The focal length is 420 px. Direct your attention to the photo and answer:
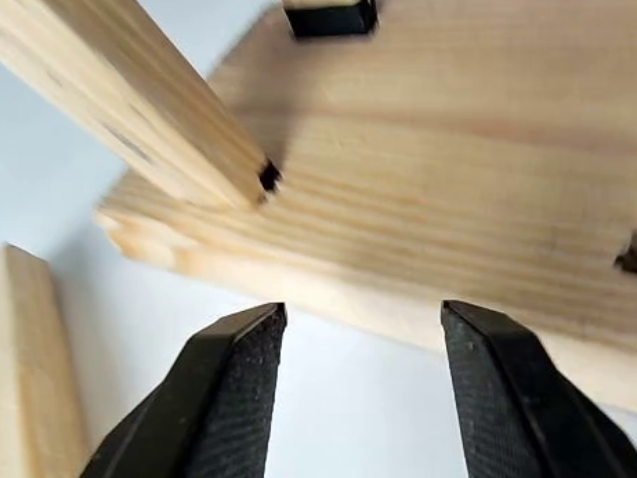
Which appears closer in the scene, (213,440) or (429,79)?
(213,440)

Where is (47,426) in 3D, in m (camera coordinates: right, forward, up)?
(-0.092, 0.145, -0.064)

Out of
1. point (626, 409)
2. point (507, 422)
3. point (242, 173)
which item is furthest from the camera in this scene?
point (242, 173)

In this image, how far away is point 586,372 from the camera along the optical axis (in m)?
0.100

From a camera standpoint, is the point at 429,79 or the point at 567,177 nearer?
the point at 567,177

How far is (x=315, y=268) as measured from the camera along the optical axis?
0.433 feet

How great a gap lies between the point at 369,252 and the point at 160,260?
0.100 meters

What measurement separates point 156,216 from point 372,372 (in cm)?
10.0

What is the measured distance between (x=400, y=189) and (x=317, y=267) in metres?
0.039

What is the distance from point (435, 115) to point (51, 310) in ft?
0.599

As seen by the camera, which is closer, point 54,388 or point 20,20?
point 20,20

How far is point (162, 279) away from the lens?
0.189 meters

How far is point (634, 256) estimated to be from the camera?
104 millimetres

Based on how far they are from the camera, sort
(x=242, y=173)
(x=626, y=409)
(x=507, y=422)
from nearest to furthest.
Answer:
(x=507, y=422), (x=626, y=409), (x=242, y=173)

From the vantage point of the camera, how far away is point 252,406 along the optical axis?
7.5cm

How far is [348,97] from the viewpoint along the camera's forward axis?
18.1 centimetres

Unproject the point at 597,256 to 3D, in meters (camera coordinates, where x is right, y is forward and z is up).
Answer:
(0.074, 0.107, -0.004)

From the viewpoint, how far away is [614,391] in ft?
0.327

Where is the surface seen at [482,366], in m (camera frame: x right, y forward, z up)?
(0.028, 0.068, -0.022)

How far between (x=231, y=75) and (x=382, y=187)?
0.114 meters

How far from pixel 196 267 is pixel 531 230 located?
0.123 m

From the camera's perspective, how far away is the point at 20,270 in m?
0.203

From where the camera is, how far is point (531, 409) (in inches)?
2.17
